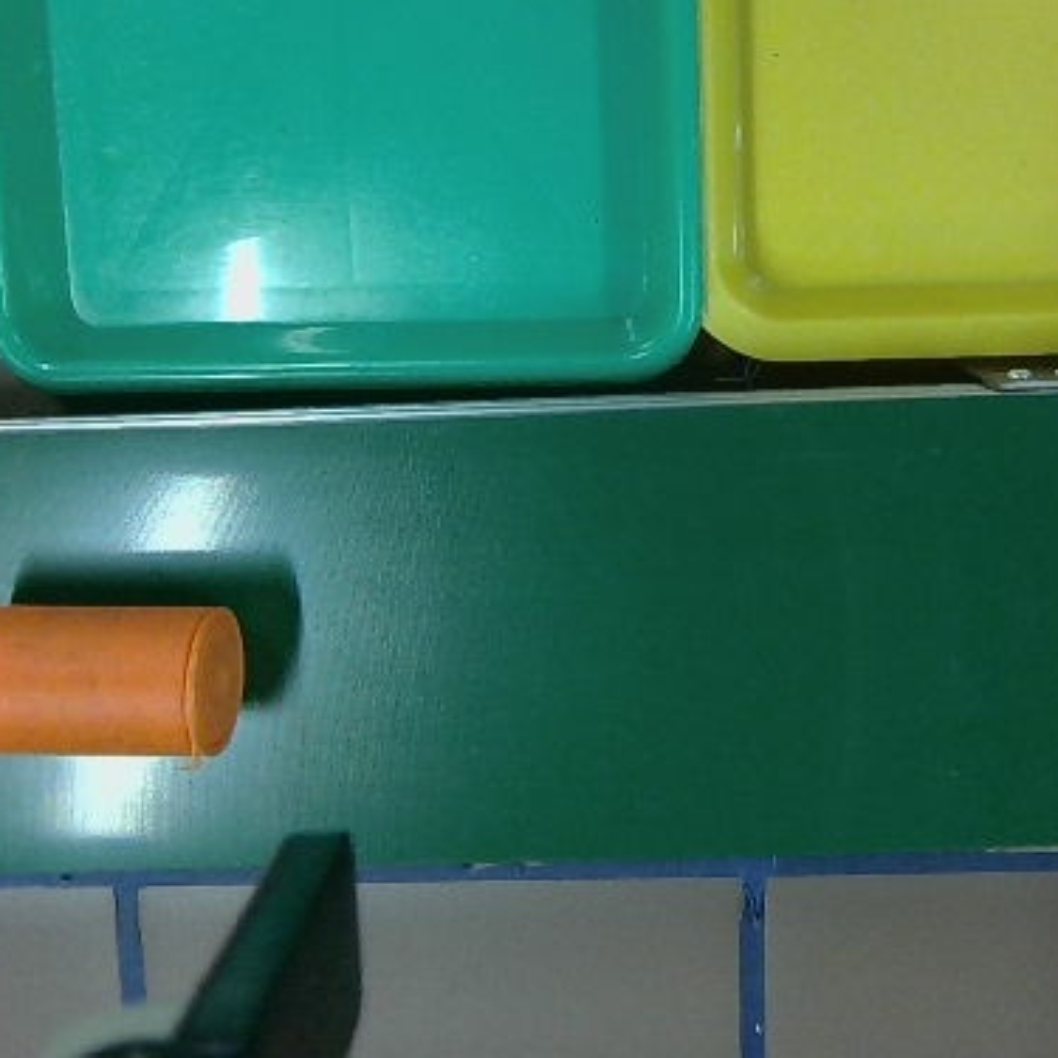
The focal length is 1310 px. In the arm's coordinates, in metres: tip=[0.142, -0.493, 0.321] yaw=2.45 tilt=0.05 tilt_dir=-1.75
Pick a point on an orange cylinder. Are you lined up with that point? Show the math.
Orange cylinder: pixel (32, 678)
Spot straight below the gripper: (709, 506)
Gap right in the picture ≈ -0.209 m
Gap up in the picture ≈ -0.045 m
Picture right, in the arm's axes = (cos(yaw), sin(yaw)) = (cos(2.45), sin(2.45)) = (-0.770, 0.638)
Picture up, in the arm's axes = (-sin(yaw), cos(yaw)) = (-0.638, -0.770)
Move = gap right * picture right + gap up * picture up = -0.209 * (-0.770, 0.638) + (-0.045) * (-0.638, -0.770) = (0.190, -0.099) m
Goal = tip + move = (0.142, -0.493) + (0.190, -0.099) = (0.332, -0.592) m
Length of the move = sqrt(0.190^2 + (-0.099)^2) = 0.214 m
Lined up (within 0.02 m)? 0.214 >= 0.02, so no
